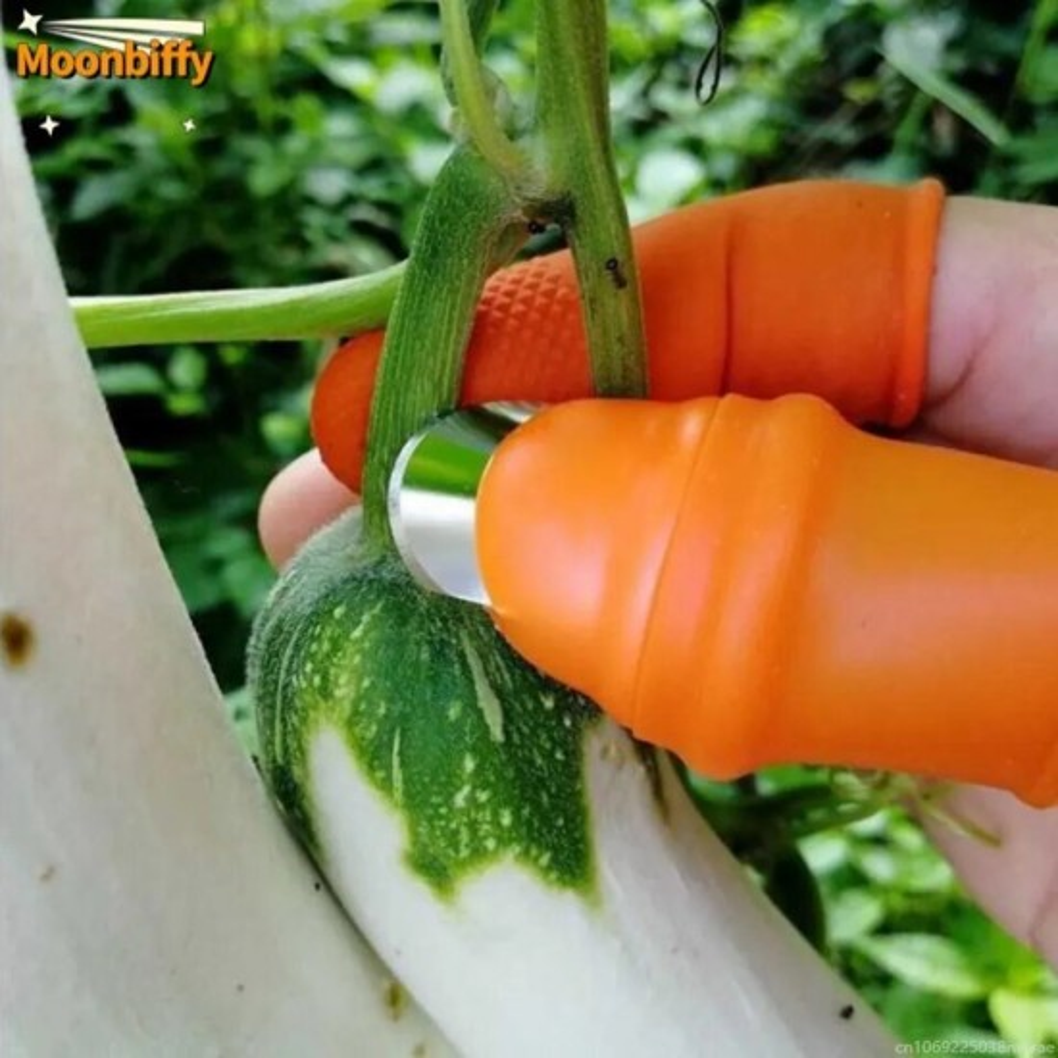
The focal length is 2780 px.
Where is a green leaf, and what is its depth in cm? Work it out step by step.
Pixel: (926, 964)
Edge pixels: (856, 941), (989, 987)
Size in pixels = √((989 − 856)² + (987 − 941)²) = 141 px
Actual size ≈ 3.5 cm
Depth = focal length × actual size ÷ size in pixels = 2780 × 3.5 ÷ 141 = 69.0 cm
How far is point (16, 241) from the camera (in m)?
0.388
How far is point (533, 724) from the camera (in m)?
0.435
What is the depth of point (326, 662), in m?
0.436
